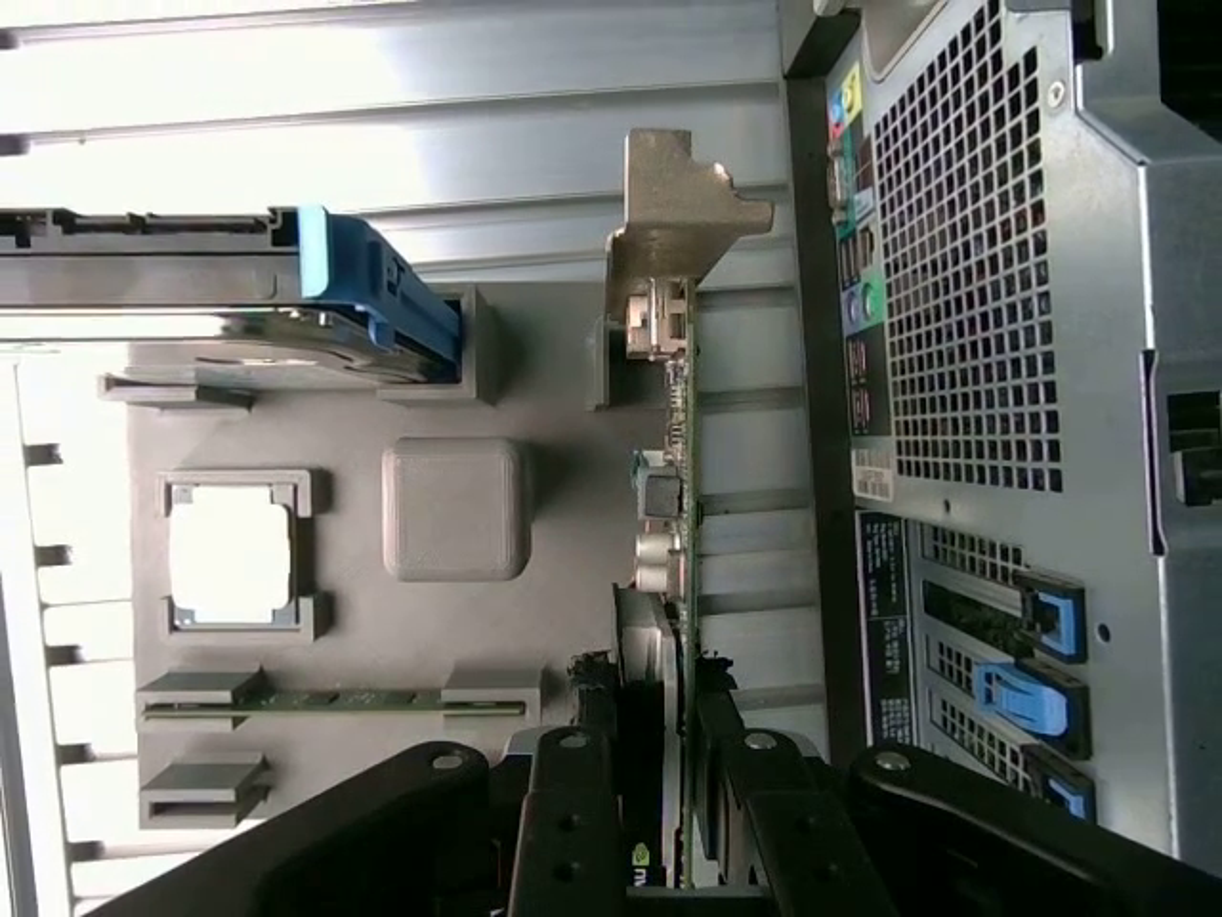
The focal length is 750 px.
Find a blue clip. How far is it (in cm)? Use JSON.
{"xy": [1033, 705], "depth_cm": 16.2}
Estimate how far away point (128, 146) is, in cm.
29.2
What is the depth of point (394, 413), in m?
0.289
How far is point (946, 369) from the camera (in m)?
0.201
